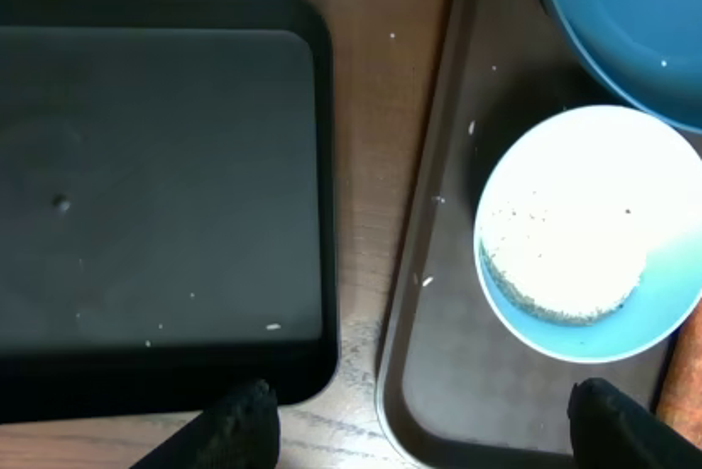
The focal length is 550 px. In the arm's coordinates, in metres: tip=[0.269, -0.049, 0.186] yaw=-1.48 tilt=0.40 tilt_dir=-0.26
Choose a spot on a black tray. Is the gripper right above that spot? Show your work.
Black tray: at (105, 270)
Going straight down, the gripper lands at: (364, 245)
Gap right in the picture ≈ -0.128 m
Gap up in the picture ≈ -0.010 m
Picture right, in the arm's axes = (cos(yaw), sin(yaw)) = (cos(-1.48), sin(-1.48)) = (0.091, -0.996)
Picture up, in the arm's axes = (-sin(yaw), cos(yaw)) = (0.996, 0.091)
Move = gap right × picture right + gap up × picture up = -0.128 × (0.091, -0.996) + (-0.010) × (0.996, 0.091) = (-0.022, 0.127) m
Target = tip + move = (0.269, -0.049) + (-0.022, 0.127) = (0.247, 0.078) m
Distance to move = √((-0.022)² + 0.127²) = 0.129 m
Lined up (within 0.02 m)? 0.129 ≥ 0.02, so no
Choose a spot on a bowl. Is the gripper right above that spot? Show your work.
Bowl: at (603, 154)
Going straight down, the gripper lands at: (364, 245)
Gap right in the picture ≈ 0.121 m
Gap up in the picture ≈ 0.048 m
Picture right, in the arm's axes = (cos(yaw), sin(yaw)) = (cos(-1.48), sin(-1.48)) = (0.091, -0.996)
Picture up, in the arm's axes = (-sin(yaw), cos(yaw)) = (0.996, 0.091)
Move = gap right × picture right + gap up × picture up = 0.121 × (0.091, -0.996) + 0.048 × (0.996, 0.091) = (0.059, -0.116) m
Target = tip + move = (0.269, -0.049) + (0.059, -0.116) = (0.328, -0.165) m
Distance to move = √(0.059² + (-0.116)²) = 0.130 m
Lined up (within 0.02 m)? 0.130 ≥ 0.02, so no
